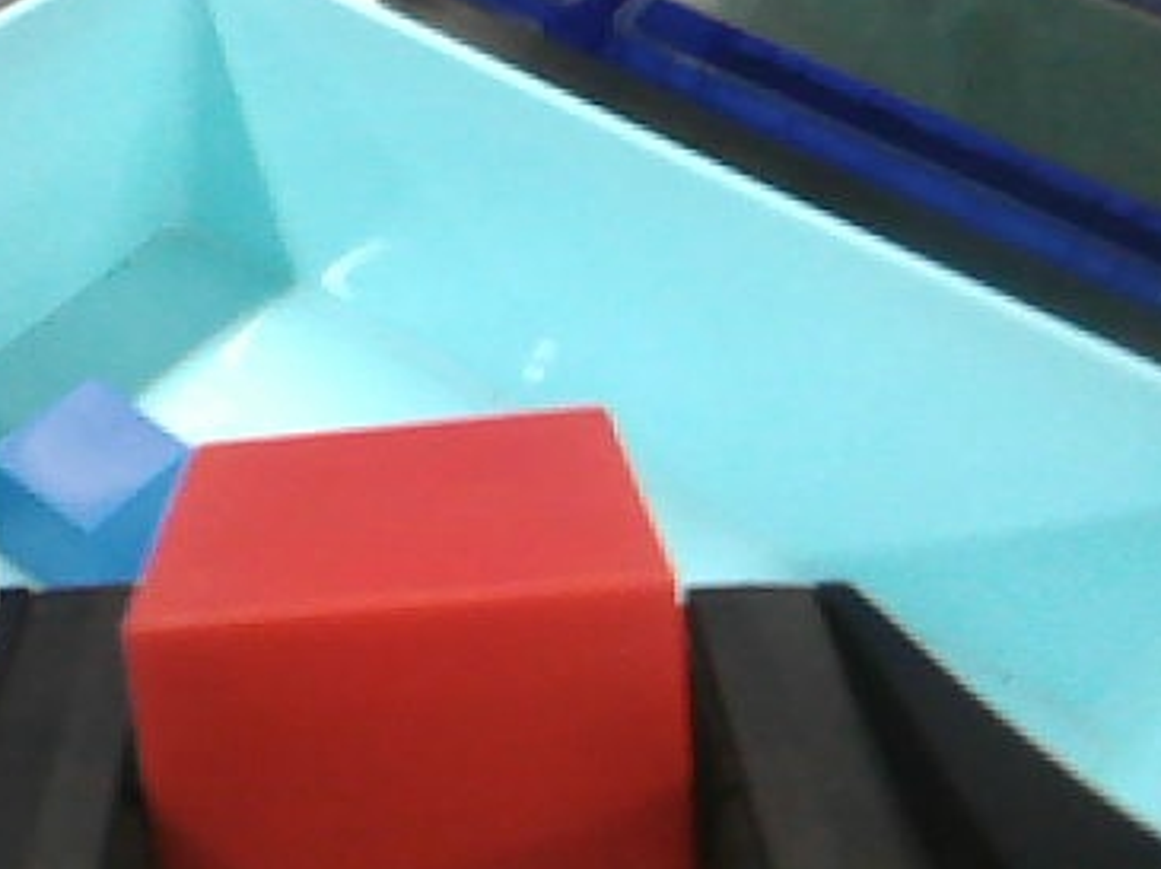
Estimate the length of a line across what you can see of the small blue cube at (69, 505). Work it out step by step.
True span ~ 4.5 cm
Edge pixels: (20, 566), (142, 416)
Span in pixels = sqrt((142 - 20)**2 + (566 - 416)**2) = 193 px
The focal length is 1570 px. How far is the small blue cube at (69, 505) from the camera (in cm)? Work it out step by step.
Depth = focal length * true span / span in pixels = 1570 * 4.5 / 193 = 36.6 cm
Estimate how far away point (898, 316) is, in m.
0.36
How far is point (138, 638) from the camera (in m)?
0.09
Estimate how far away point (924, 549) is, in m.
0.39
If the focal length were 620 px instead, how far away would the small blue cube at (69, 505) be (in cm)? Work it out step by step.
Depth = focal length * true span / span in pixels = 620 * 4.5 / 193 = 14.5 cm
